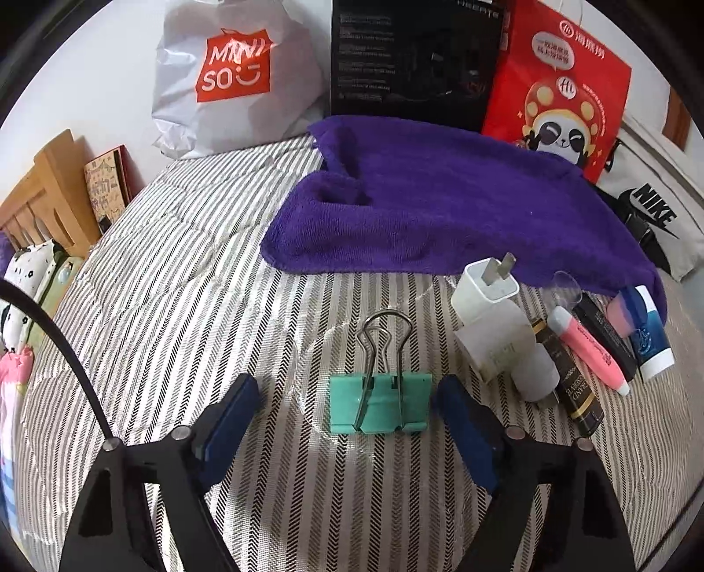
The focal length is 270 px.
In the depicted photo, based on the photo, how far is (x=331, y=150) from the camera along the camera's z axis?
7.09 inches

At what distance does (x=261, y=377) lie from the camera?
0.395ft

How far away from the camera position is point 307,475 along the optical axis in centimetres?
9.5

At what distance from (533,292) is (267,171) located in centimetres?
25.9

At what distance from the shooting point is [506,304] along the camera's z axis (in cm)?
10.6

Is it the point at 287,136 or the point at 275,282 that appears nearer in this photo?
the point at 275,282

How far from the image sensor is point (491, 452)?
0.062 metres

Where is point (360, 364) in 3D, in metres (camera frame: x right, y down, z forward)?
(0.006, 0.028, 0.126)

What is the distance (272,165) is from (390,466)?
286mm

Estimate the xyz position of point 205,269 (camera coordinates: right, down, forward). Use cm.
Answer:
(-9.6, -2.4, 16.4)

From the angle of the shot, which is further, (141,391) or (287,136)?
(287,136)

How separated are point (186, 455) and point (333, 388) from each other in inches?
2.38

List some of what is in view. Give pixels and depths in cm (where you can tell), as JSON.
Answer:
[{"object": "green binder clip", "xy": [381, 403], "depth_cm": 10.1}, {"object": "blue-white bottle", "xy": [651, 339]}, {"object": "white roll", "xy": [506, 348], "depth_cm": 9.9}, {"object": "black box", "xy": [409, 57]}, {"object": "purple towel", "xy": [440, 207], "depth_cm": 19.8}, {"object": "wooden headboard", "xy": [40, 198]}]

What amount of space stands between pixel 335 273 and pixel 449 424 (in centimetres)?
10.4

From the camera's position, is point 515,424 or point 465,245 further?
point 465,245

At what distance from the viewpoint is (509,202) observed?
8.49 inches

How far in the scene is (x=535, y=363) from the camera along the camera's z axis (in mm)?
101

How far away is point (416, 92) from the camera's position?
0.836 feet
